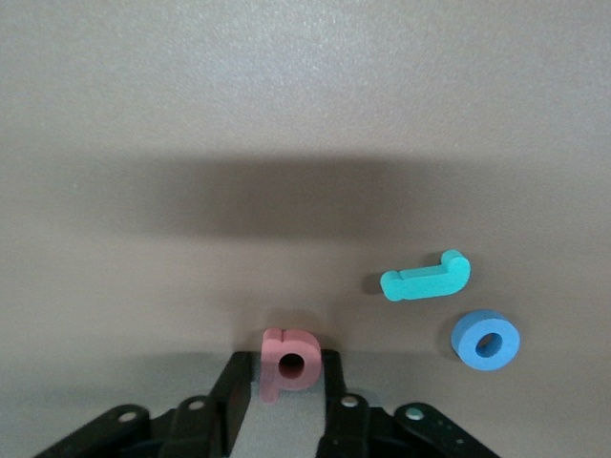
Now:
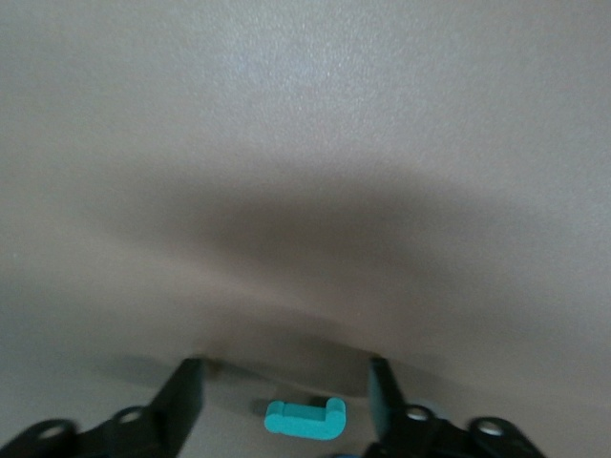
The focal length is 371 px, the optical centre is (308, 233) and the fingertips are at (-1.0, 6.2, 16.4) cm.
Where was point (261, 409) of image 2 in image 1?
[374, 287]
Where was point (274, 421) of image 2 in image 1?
[394, 286]
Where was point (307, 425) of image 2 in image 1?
[430, 281]
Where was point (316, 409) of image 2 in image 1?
[433, 267]
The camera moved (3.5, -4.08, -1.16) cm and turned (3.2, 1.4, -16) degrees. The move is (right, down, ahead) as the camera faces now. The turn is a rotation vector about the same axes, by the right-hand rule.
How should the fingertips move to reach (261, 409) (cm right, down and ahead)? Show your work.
Same point in image 1: (374, 287)
Lens distortion: small
With the camera's turn undone = (374, 287) rotated by (-3.2, -1.4, 16) degrees = (345, 323)
Disparity in y = 323 − 409 = -86 px
Pixels from centre = 323 − 233 = 90 px
Depth = (focal length × move down − pixels from centre × move ahead) ÷ disparity = (371 × (-4.08) − 90 × (-1.16)) ÷ (-86) = (-1513.68 − (-104.4)) ÷ (-86) = -1409.28 ÷ (-86) = 16.4 cm
Right of the camera = (x − centre x) × depth ÷ focal length = (261 − 308) × 16.4 ÷ 371 = -2.1 cm
Down from the camera = (y − centre y) × depth ÷ focal length = (409 − 233) × 16.4 ÷ 371 = 7.8 cm
Offset = (right, down, depth) − fingertips = (-2.1, 7.8, 16.4) − (-1.0, 6.2, 16.4) = (-1.1, 1.6, 0.0) cm
If I closed now, would that point be between the fingertips? maybe
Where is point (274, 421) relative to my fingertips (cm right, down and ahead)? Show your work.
Same point in image 1: (394, 286)
Lens distortion: small
With the camera's turn undone = (394, 286) rotated by (-3.2, -1.4, 16) degrees = (365, 327)
Disparity in y = 327 − 421 = -94 px
Pixels from centre = 327 − 233 = 94 px
Depth = (focal length × move down − pixels from centre × move ahead) ÷ disparity = (371 × (-4.08) − 94 × (-1.16)) ÷ (-94) = (-1513.68 − (-109.04)) ÷ (-94) = -1404.64 ÷ (-94) = 14.9 cm
Right of the camera = (x − centre x) × depth ÷ focal length = (274 − 308) × 14.9 ÷ 371 = -1.4 cm
Down from the camera = (y − centre y) × depth ÷ focal length = (421 − 233) × 14.9 ÷ 371 = 7.6 cm
Offset = (right, down, depth) − fingertips = (-1.4, 7.6, 14.9) − (-1.0, 6.2, 16.4) = (-0.4, 1.4, -1.5) cm
If I closed now, would that point be between the fingertips? maybe
